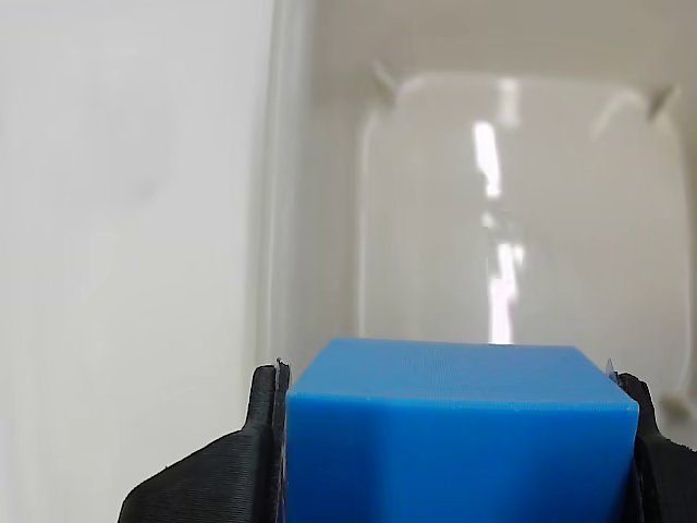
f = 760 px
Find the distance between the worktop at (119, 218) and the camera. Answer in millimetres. 261
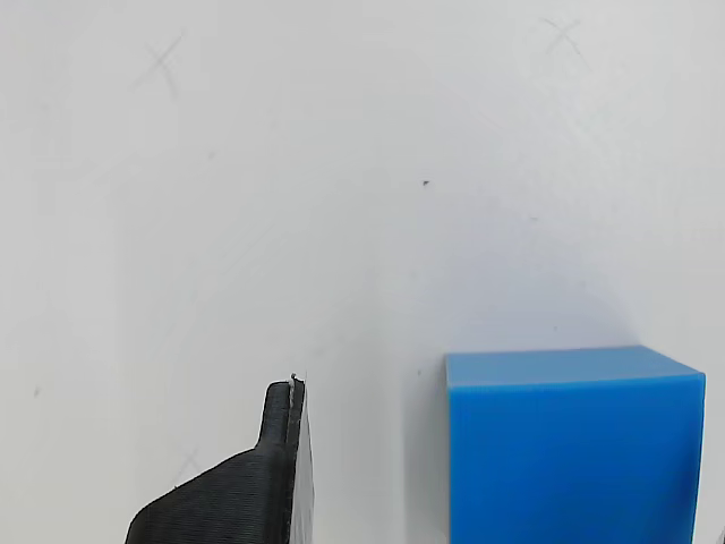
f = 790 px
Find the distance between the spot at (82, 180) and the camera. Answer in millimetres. 198
